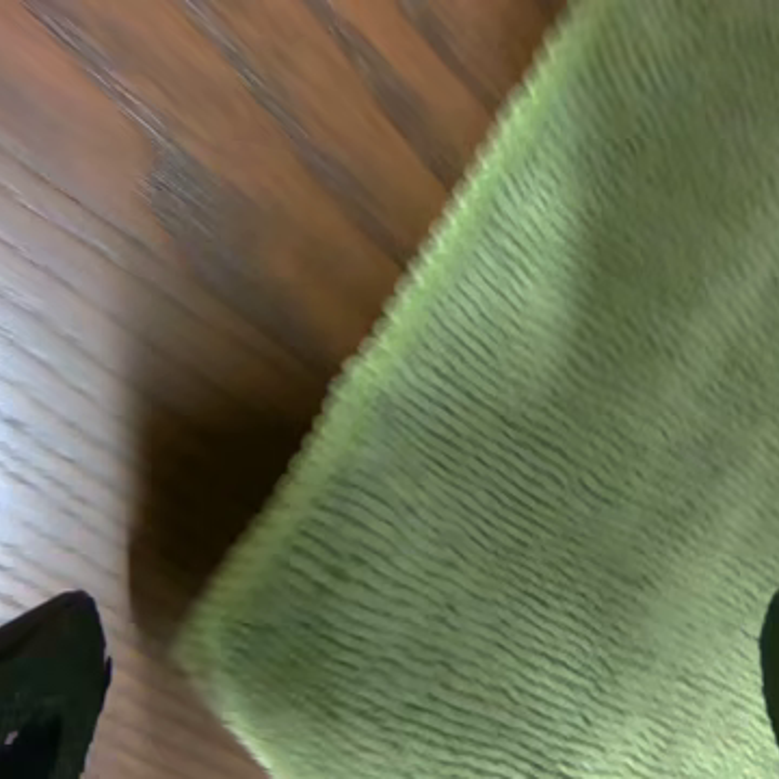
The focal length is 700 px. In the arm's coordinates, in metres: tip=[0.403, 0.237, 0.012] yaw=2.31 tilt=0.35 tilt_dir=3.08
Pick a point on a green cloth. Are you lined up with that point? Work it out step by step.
Green cloth: pixel (734, 377)
Going straight down, the gripper lands at: (388, 573)
Offset right in the picture ~ 0.062 m
Offset up in the picture ~ 0.031 m
Picture right, in the arm's axes = (cos(yaw), sin(yaw)) = (cos(2.31), sin(2.31)) = (-0.674, 0.739)
Picture up, in the arm's axes = (-sin(yaw), cos(yaw)) = (-0.739, -0.674)
Move = offset right * picture right + offset up * picture up = 0.062 * (-0.674, 0.739) + 0.031 * (-0.739, -0.674) = (-0.065, 0.025) m
New position = tip + move = (0.403, 0.237) + (-0.065, 0.025) = (0.338, 0.262) m
Distance to move = sqrt((-0.065)**2 + 0.025**2) = 0.070 m
Lined up (within 0.02 m)? 0.070 >= 0.02, so no
